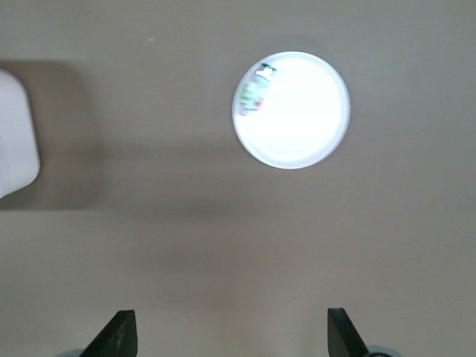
The pink plate is approximately 0.190 metres in width.
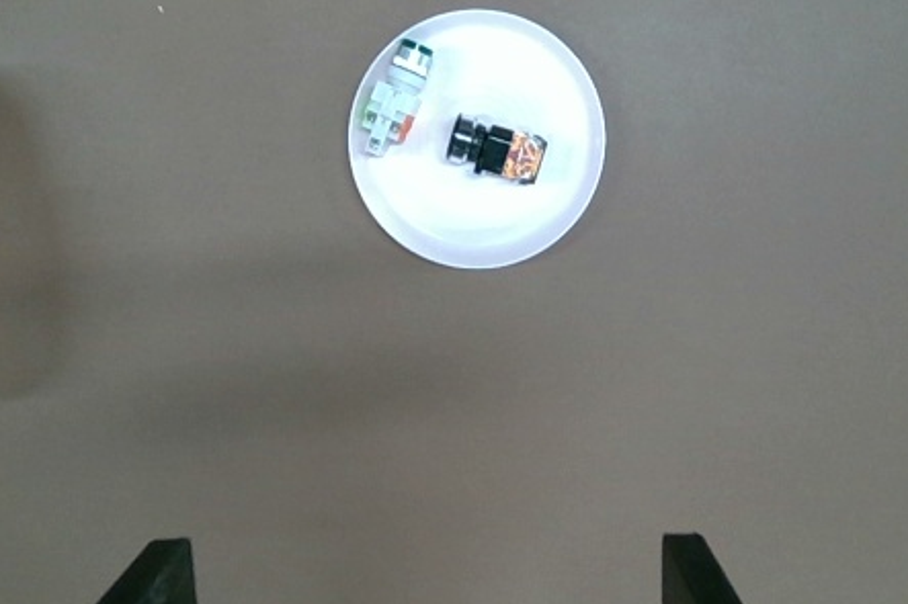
The plate is approximately 0.186 metres in width.
